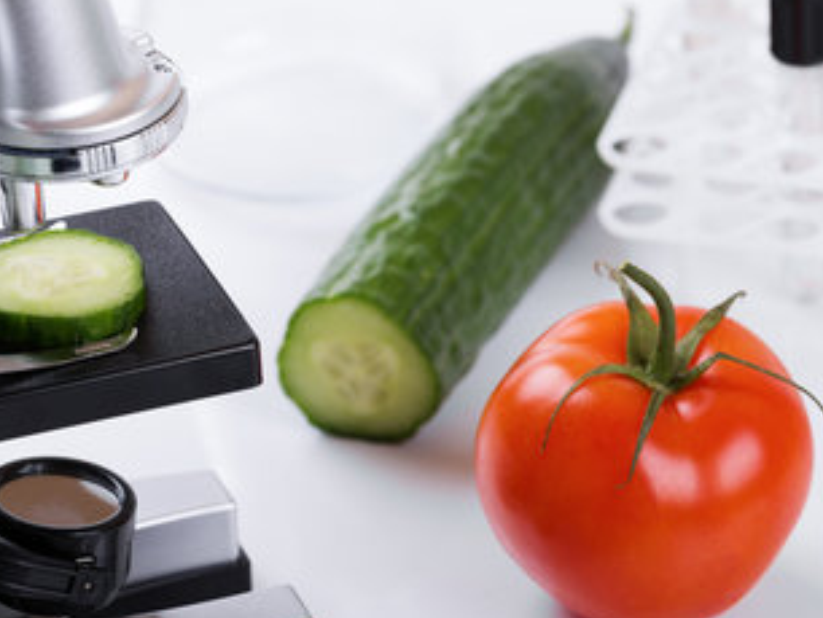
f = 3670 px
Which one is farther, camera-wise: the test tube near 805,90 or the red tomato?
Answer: The farther one is the test tube.
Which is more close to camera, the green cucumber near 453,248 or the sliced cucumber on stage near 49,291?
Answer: The closer one is the sliced cucumber on stage.
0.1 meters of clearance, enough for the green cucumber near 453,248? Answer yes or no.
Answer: Yes
